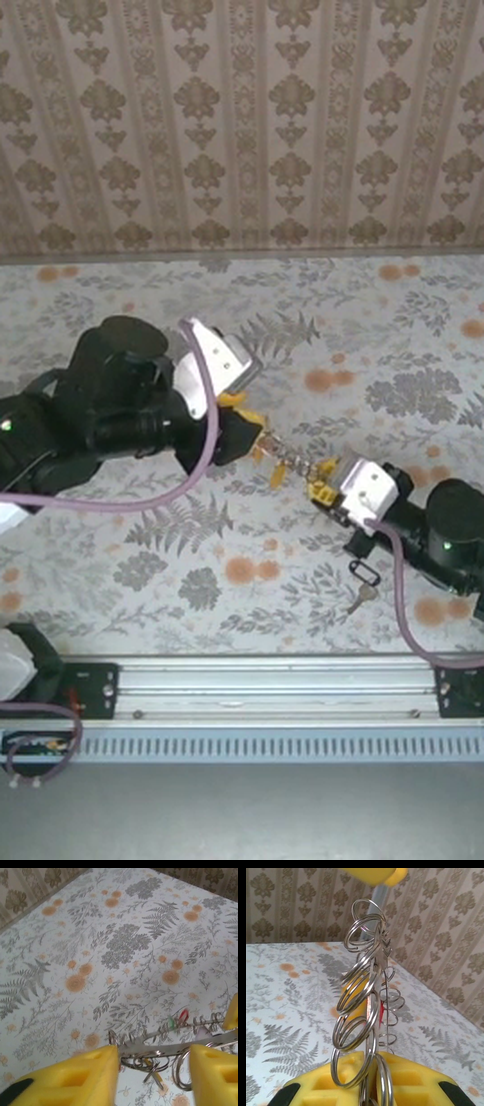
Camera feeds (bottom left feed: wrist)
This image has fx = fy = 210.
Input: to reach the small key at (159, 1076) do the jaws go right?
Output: Yes.
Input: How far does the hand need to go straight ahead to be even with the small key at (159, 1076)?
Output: Roughly 195 millimetres.
